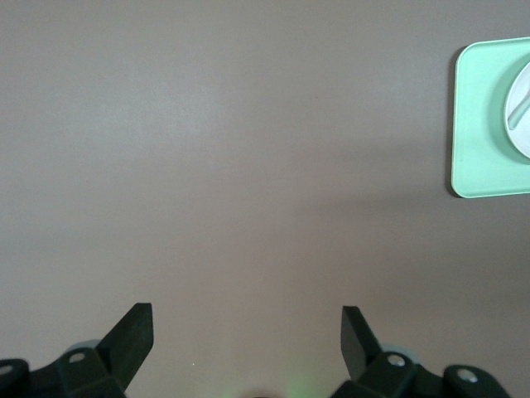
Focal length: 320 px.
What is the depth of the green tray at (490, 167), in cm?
54.7
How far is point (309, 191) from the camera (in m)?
0.596
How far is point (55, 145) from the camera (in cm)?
58.3
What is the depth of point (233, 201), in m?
0.602
